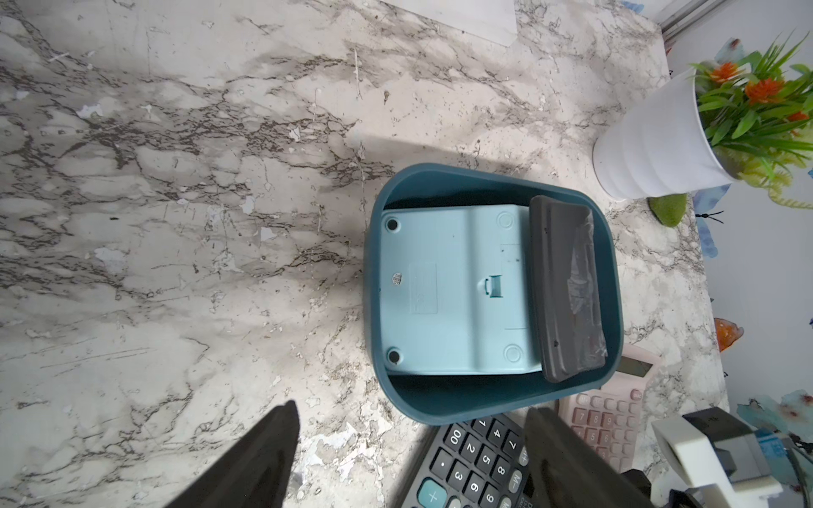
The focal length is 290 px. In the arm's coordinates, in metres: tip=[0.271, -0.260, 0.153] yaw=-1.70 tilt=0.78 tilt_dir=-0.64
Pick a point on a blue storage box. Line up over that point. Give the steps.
Blue storage box: at (481, 397)
Going straight down, the gripper lands at: (331, 362)
Gap right in the picture ≈ 0.100 m
Gap up in the picture ≈ -0.023 m
Picture right, in the arm's axes = (cos(yaw), sin(yaw)) = (cos(-1.70), sin(-1.70)) = (-0.129, -0.992)
Picture up, in the arm's axes = (-sin(yaw), cos(yaw)) = (0.992, -0.129)
Move = gap right * picture right + gap up * picture up = 0.100 * (-0.129, -0.992) + (-0.023) * (0.992, -0.129) = (-0.036, -0.096) m
Target = tip + move = (0.271, -0.260) + (-0.036, -0.096) = (0.235, -0.356) m
Distance to move = sqrt((-0.036)^2 + (-0.096)^2) = 0.103 m
Lined up before the move (within 0.02 m)? 0.103 >= 0.02, so no
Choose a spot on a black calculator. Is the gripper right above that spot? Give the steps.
Black calculator: at (470, 471)
Going straight down, the gripper lands at: (331, 362)
Gap right in the picture ≈ 0.114 m
Gap up in the picture ≈ -0.086 m
Picture right, in the arm's axes = (cos(yaw), sin(yaw)) = (cos(-1.70), sin(-1.70)) = (-0.129, -0.992)
Picture up, in the arm's axes = (-sin(yaw), cos(yaw)) = (0.992, -0.129)
Move = gap right * picture right + gap up * picture up = 0.114 * (-0.129, -0.992) + (-0.086) * (0.992, -0.129) = (-0.100, -0.102) m
Target = tip + move = (0.271, -0.260) + (-0.100, -0.102) = (0.171, -0.362) m
Distance to move = sqrt((-0.100)^2 + (-0.102)^2) = 0.143 m
Lined up (within 0.02 m)? 0.143 >= 0.02, so no
